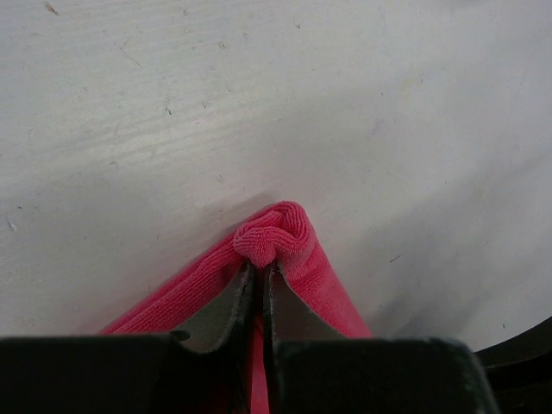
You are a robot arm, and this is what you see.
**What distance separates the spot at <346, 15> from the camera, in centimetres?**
approx. 18.5 cm

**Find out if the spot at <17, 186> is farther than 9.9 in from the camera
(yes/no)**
no

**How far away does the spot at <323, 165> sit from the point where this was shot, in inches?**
approx. 7.3 in

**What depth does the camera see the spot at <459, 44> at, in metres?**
approx. 0.229 m

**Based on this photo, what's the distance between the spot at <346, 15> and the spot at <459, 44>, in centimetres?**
approx. 9.7 cm

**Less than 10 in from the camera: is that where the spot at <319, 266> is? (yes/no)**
yes

